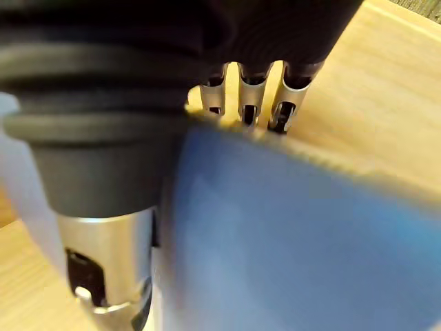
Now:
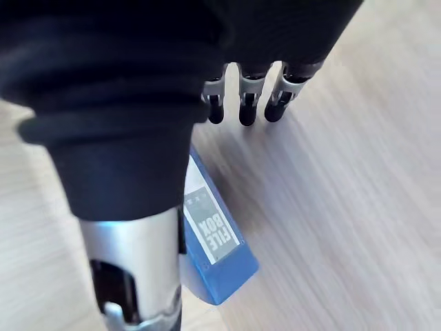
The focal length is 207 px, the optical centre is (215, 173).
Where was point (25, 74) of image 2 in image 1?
on the gripper
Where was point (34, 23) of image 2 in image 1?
on the gripper
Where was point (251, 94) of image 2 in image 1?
moved
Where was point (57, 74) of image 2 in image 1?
on the gripper
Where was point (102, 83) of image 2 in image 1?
on the gripper
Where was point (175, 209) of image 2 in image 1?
on the gripper
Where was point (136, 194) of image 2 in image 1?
on the gripper
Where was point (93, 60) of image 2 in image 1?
on the gripper
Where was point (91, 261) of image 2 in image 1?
on the gripper
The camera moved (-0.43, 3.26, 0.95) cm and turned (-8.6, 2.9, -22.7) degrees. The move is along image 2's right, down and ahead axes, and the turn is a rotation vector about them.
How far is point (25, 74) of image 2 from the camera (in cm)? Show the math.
Same point in image 1: it moves with the camera, so can't triangulate
Depth ≈ 4.6 cm
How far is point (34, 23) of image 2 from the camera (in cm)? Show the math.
Same point in image 1: it moves with the camera, so can't triangulate
Depth ≈ 4.2 cm
